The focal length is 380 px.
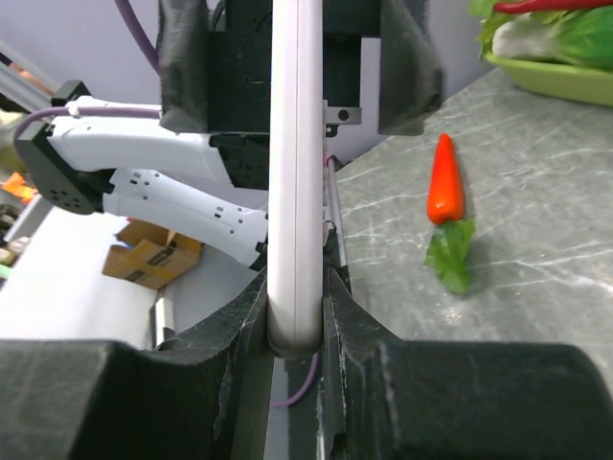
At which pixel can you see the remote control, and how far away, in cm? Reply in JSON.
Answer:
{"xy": [295, 144], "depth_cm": 11.7}

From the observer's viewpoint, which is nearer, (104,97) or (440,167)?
(440,167)

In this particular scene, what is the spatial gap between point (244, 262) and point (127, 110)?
22.8 centimetres

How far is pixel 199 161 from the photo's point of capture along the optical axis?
1.150 feet

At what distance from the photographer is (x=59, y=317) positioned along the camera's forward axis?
4.308 feet

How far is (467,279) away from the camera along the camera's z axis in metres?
0.430

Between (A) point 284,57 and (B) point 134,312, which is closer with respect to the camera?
(A) point 284,57

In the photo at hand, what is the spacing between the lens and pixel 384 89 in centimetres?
17.4

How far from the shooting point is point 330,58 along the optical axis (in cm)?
21.0

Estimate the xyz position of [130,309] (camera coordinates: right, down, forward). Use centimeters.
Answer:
(-48.9, 21.7, 100.1)

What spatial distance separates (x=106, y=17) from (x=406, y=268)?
577 mm

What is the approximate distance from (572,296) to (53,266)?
1.950 meters

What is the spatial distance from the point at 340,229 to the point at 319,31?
52.6 centimetres

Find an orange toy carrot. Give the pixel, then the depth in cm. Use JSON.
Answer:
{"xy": [443, 182], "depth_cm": 50.3}

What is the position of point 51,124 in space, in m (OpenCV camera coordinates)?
(-0.261, -0.103, 0.370)

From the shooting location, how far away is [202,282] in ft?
2.802

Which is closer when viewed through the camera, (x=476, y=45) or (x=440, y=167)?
(x=440, y=167)

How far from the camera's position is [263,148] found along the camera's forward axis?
0.308 m

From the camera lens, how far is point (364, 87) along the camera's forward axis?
0.658m
